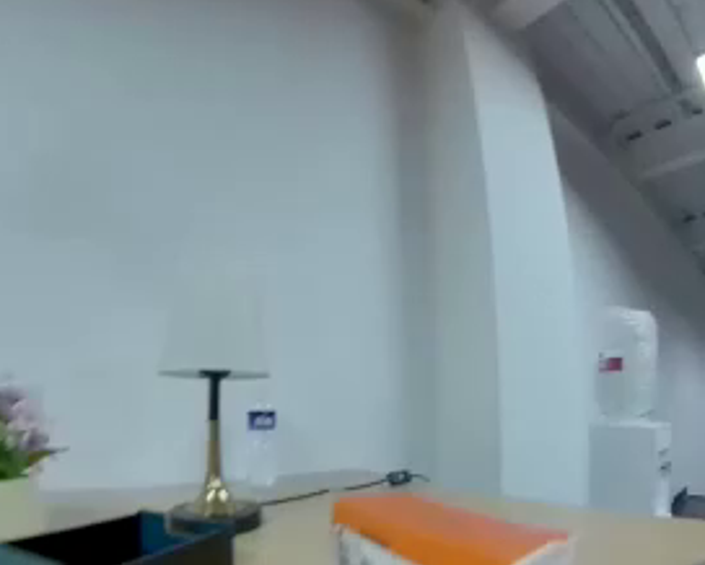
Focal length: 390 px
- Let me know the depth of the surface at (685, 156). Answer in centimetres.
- 257.9 centimetres or so.
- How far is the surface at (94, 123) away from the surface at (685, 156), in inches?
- Approximately 143.8 inches.
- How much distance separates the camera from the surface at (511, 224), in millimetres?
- 1250 millimetres, roughly.
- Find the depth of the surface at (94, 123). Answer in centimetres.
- Close to 84.9 centimetres.
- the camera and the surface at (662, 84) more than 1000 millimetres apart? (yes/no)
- yes
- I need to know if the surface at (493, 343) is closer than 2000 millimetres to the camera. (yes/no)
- yes
